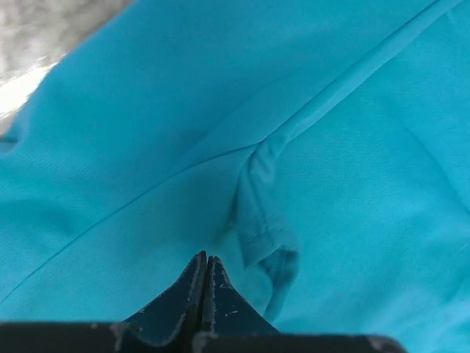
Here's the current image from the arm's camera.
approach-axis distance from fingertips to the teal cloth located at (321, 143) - 6.0 cm
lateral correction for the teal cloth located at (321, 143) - Right
